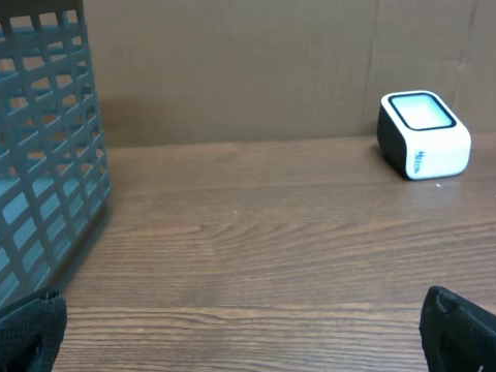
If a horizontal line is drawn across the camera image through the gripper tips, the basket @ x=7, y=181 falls above it.
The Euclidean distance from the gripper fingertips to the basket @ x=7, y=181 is 23 cm.
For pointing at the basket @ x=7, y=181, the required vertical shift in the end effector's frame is down.
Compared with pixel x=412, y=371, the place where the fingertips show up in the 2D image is higher.
